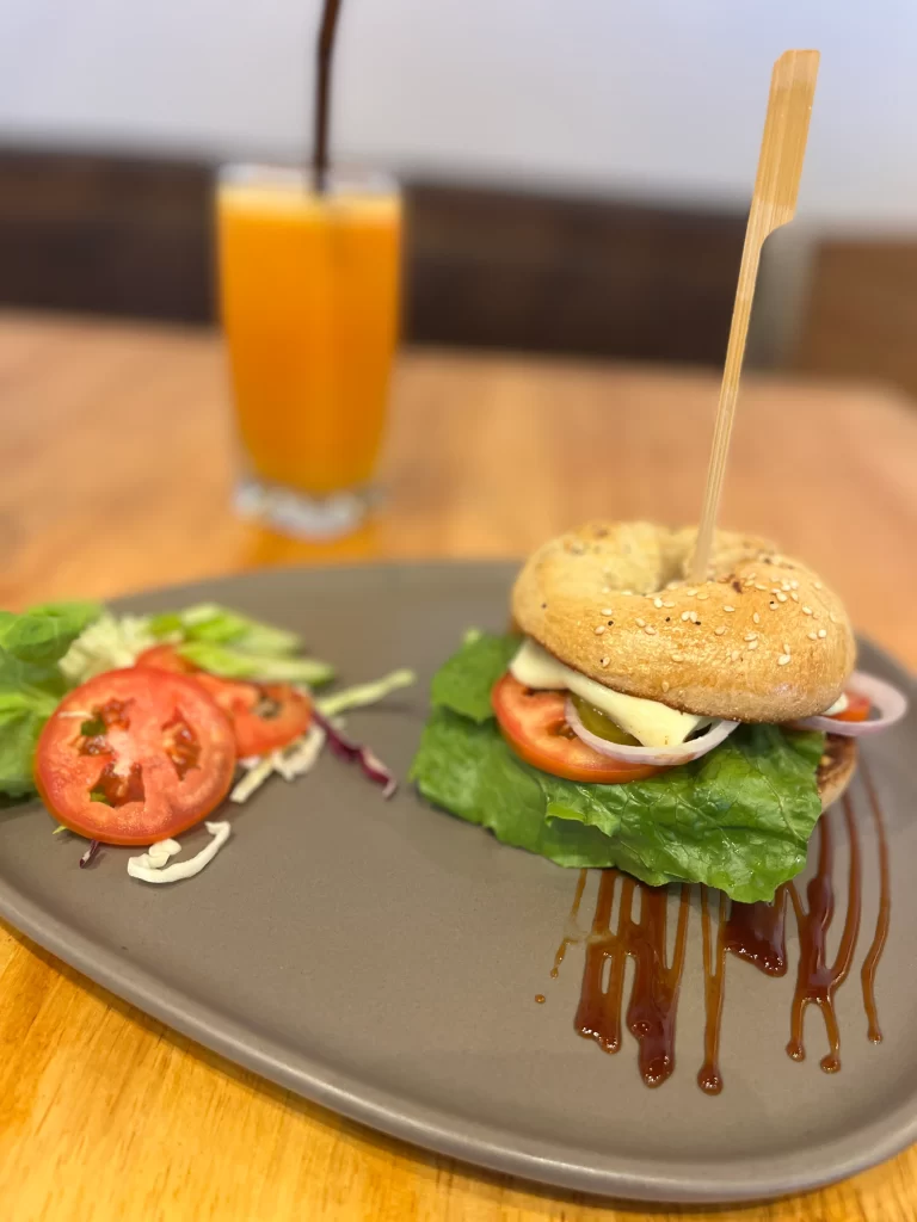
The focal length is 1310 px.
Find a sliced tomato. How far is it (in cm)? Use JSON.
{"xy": [135, 758], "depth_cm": 35.9}
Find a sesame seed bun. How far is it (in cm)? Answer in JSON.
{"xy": [689, 622], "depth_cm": 36.3}
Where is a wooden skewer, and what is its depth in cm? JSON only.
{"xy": [757, 232], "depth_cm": 34.5}
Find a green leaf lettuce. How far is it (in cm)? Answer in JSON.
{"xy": [627, 821], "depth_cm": 35.7}
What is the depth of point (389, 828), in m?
0.374
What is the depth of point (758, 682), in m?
0.357
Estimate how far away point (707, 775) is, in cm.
36.3
